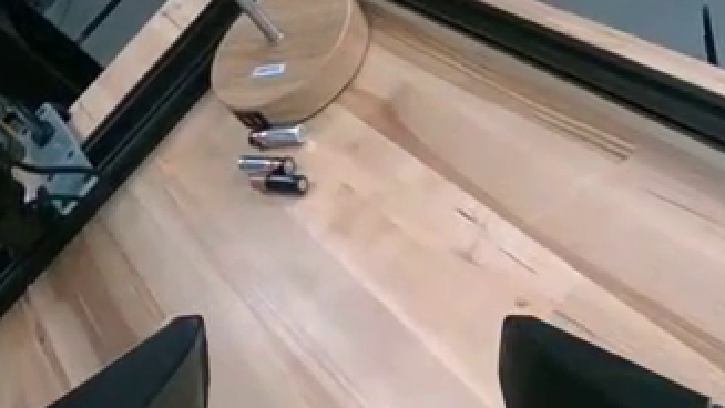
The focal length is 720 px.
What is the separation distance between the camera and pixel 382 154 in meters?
0.52

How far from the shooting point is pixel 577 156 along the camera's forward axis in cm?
44.1

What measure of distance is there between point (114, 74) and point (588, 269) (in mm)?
575

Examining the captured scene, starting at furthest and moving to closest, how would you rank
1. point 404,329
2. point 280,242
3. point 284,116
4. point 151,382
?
point 284,116 > point 280,242 > point 404,329 > point 151,382

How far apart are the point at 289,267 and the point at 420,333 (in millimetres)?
120

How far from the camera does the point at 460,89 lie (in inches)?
20.30

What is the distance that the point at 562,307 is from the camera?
39.8 centimetres

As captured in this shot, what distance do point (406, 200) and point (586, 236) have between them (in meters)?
0.12

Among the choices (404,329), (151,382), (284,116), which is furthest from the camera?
(284,116)

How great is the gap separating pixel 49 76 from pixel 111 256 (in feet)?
1.76

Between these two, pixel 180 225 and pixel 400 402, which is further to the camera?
pixel 180 225

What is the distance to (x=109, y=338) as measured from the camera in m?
0.56

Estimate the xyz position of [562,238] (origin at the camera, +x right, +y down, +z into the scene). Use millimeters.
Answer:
(112, 20, 419)

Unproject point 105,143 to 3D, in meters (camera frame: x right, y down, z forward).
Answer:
(-0.253, -0.060, 0.691)

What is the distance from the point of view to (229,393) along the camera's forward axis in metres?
0.48

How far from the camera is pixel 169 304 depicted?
1.801ft

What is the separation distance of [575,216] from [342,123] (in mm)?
204

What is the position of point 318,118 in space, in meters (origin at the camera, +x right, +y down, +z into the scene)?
(-0.036, -0.067, 0.574)

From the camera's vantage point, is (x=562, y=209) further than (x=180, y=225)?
No

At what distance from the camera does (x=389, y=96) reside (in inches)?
21.51

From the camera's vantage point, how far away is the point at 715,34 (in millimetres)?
1457

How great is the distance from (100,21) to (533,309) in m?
2.80

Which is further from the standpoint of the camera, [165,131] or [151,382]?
[165,131]
